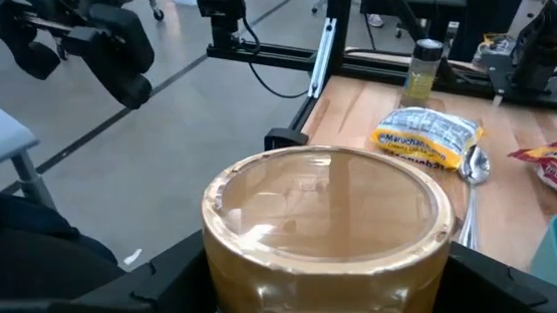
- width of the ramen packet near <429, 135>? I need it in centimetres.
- Approx. 7.4 centimetres.
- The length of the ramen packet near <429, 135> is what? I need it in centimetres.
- Approx. 12.0 centimetres.
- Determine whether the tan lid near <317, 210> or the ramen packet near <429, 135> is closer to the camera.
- The tan lid.
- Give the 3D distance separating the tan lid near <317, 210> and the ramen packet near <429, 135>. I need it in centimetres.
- Approx. 39.1 centimetres.
